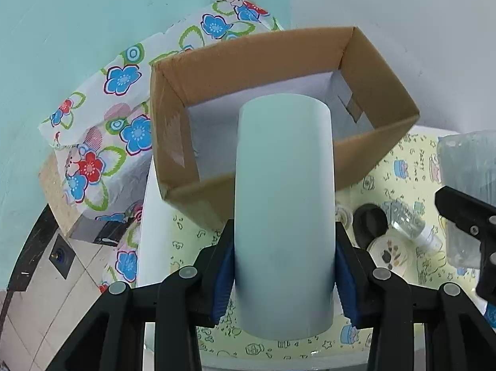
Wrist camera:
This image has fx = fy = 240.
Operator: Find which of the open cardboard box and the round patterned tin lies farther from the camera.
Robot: The round patterned tin.
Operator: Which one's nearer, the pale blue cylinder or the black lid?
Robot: The pale blue cylinder.
